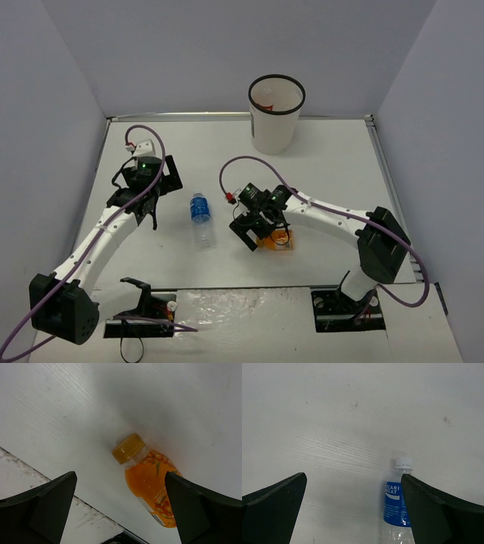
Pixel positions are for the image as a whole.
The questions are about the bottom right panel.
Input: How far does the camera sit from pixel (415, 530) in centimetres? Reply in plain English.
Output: The camera sees pixel (415, 530) at a depth of 11.1 centimetres.
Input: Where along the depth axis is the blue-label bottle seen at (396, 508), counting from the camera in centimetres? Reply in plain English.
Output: From the lens, the blue-label bottle seen at (396, 508) is about 25.5 centimetres away.
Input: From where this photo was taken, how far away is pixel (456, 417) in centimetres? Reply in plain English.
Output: The camera depth at pixel (456, 417) is 34.5 centimetres.
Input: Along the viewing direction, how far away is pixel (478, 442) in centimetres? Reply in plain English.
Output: Pixel (478, 442) sits 34.7 centimetres from the camera.
